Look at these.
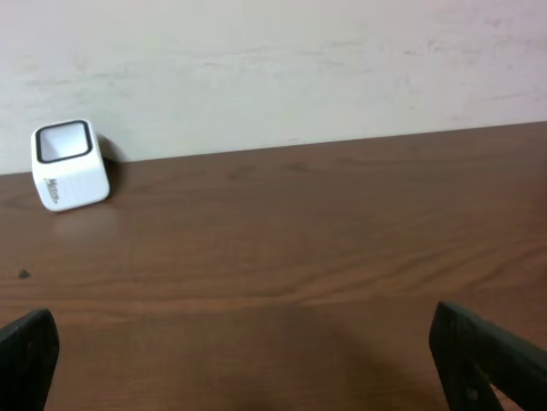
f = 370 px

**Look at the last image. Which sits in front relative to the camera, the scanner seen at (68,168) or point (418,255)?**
Point (418,255).

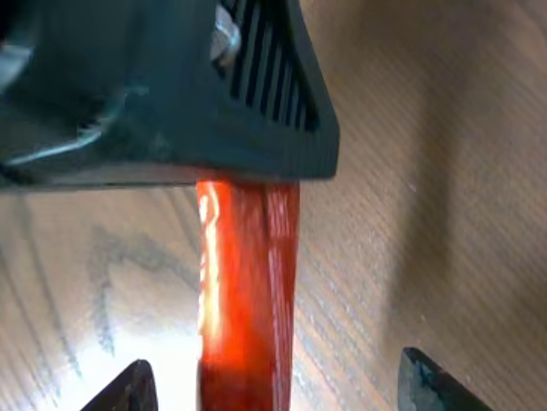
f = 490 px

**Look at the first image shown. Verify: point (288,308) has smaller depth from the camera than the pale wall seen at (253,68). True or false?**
True.

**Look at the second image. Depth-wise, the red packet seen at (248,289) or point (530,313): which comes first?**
The red packet seen at (248,289).

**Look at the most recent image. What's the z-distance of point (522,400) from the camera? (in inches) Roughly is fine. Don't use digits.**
Eight inches.

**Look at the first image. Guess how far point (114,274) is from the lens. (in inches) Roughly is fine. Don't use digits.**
Fourteen inches.

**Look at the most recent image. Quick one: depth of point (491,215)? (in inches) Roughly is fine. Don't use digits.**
Nine inches.

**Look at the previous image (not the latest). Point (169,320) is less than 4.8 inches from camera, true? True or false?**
False.

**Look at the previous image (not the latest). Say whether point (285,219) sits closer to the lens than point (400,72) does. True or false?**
True.

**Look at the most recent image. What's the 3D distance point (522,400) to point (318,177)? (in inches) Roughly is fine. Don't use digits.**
Six inches.

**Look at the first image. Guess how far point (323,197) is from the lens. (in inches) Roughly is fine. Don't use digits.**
Eighteen inches.

